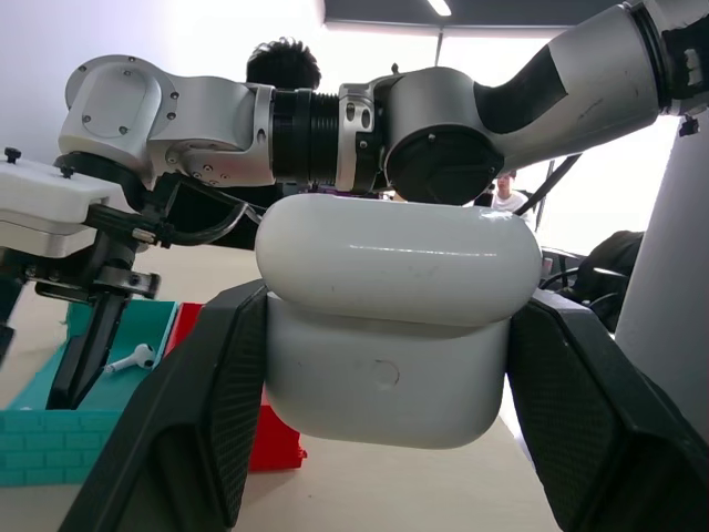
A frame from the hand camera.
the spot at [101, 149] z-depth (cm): 22
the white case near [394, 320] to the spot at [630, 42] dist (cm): 23
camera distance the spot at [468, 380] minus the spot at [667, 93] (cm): -14
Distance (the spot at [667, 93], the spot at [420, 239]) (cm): 23
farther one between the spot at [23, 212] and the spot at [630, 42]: spot at [630, 42]
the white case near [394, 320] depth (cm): 8
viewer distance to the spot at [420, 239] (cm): 8
